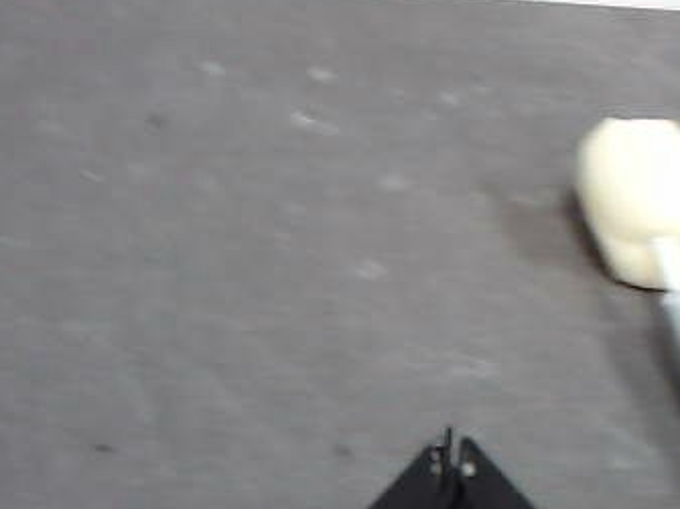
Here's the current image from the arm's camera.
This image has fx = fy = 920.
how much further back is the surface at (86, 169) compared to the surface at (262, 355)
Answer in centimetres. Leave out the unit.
11.0
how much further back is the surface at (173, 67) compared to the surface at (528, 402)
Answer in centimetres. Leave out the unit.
24.0
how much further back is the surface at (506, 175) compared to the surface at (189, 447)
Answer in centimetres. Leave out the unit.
18.6
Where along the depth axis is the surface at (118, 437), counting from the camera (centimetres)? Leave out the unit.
29.5
